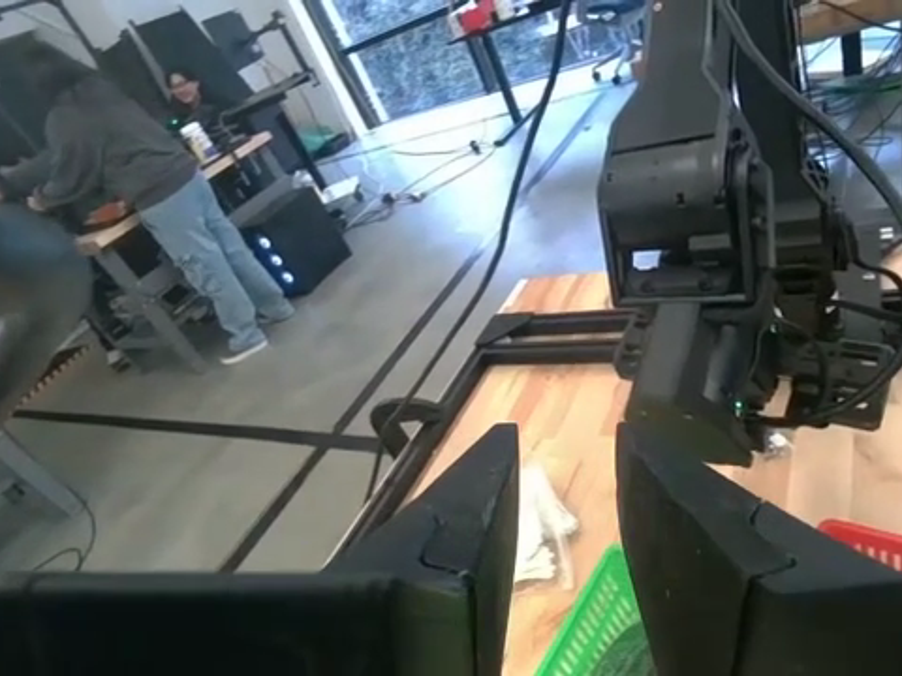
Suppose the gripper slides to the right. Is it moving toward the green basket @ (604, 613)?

yes

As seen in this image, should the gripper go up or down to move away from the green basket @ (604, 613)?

up

